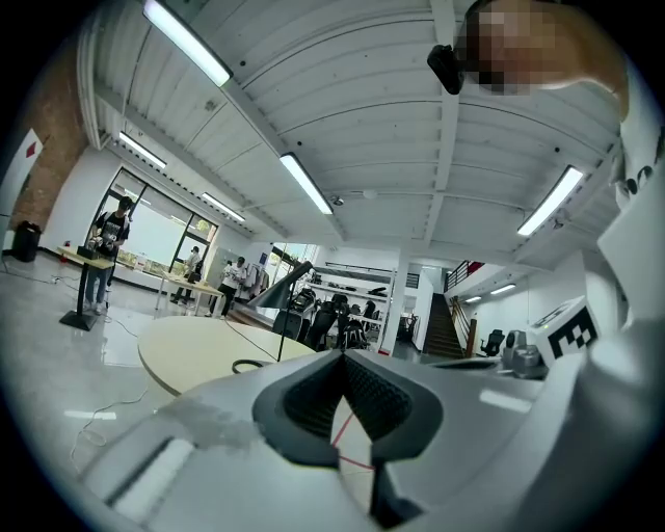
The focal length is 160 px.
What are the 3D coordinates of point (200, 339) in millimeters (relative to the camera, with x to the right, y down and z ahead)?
(-623, 330, 550)

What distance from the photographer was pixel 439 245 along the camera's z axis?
256.8 cm

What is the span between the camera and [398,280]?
271.4cm

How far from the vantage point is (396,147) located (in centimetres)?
125.7

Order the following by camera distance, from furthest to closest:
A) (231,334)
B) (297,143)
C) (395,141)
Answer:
(297,143)
(395,141)
(231,334)

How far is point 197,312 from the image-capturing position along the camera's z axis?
7.853ft

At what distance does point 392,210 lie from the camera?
7.279 feet

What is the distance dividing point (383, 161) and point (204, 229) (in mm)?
4478

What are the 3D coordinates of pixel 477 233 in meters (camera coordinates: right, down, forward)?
(2.310, -0.560, 2.015)

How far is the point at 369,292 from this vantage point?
2593 millimetres

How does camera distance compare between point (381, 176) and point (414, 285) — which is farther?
point (414, 285)

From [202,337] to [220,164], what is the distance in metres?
2.616

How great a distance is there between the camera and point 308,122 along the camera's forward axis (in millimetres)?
1188

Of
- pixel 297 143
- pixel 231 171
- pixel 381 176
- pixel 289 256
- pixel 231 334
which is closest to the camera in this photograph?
pixel 231 334

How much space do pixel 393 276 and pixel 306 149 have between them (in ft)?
6.950

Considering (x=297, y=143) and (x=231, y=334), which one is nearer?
(x=231, y=334)

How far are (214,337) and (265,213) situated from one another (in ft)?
10.367

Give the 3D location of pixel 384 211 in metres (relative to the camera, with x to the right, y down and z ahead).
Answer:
(0.759, -0.866, 2.282)

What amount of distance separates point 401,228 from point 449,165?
5.070 ft

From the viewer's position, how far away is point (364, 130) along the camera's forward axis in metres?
1.174

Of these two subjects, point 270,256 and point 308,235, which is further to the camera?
point 270,256

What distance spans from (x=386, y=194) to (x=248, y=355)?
2.201 meters

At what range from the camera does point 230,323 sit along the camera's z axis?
0.921m
